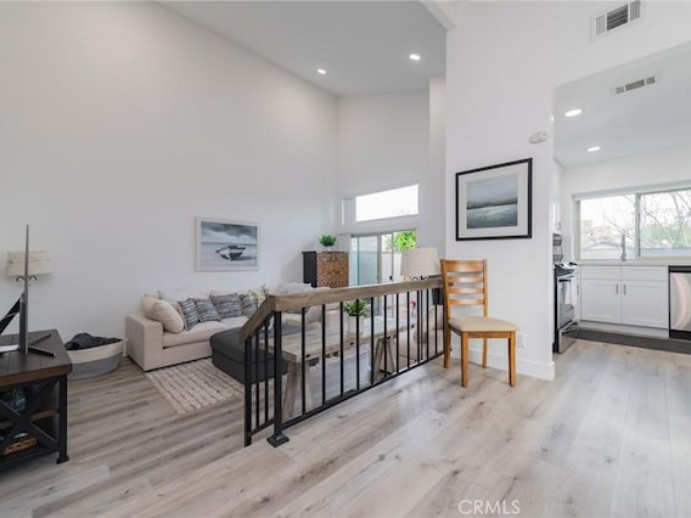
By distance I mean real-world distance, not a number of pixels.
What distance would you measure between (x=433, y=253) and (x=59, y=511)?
3.13m

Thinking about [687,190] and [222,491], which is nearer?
[222,491]

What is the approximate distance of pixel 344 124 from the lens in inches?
289

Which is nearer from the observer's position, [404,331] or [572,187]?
[404,331]

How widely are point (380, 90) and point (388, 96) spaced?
0.73 feet

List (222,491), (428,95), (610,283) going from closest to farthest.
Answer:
(222,491), (610,283), (428,95)

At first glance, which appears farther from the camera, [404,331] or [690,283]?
[690,283]

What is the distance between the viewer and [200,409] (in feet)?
8.70

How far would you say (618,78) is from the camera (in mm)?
2565

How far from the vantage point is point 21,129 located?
3.83 m

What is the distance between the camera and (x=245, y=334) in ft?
6.44

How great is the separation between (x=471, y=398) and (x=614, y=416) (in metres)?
0.90

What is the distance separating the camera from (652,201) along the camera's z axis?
15.5 feet

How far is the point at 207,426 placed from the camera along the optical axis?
7.81 ft

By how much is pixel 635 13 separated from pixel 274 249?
18.4ft

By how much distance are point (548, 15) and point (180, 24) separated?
17.1 feet

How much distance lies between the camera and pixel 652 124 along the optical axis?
3.65 m

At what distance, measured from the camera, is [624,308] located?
445 centimetres

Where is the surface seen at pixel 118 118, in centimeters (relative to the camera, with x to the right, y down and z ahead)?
(-316, -196, 448)

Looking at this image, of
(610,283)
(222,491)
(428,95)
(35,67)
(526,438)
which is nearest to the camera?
(222,491)

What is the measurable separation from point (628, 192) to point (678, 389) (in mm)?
3584

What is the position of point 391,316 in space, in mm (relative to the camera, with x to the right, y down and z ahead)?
(551, 690, 3771)

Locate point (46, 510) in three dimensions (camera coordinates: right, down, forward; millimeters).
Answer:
(-1458, 1227, 1575)
